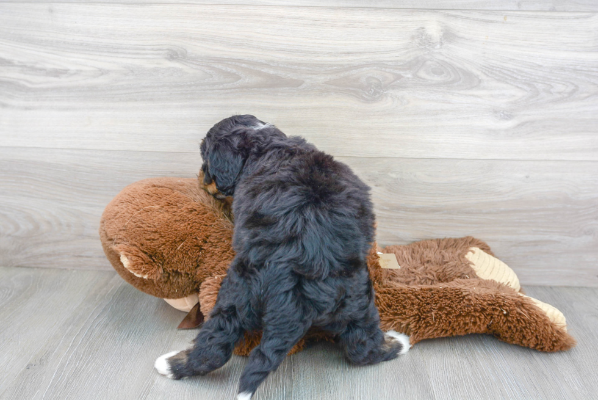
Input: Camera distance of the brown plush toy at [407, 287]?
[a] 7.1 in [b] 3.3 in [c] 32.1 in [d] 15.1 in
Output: c
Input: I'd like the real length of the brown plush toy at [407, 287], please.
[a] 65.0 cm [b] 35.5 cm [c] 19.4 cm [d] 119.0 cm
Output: a
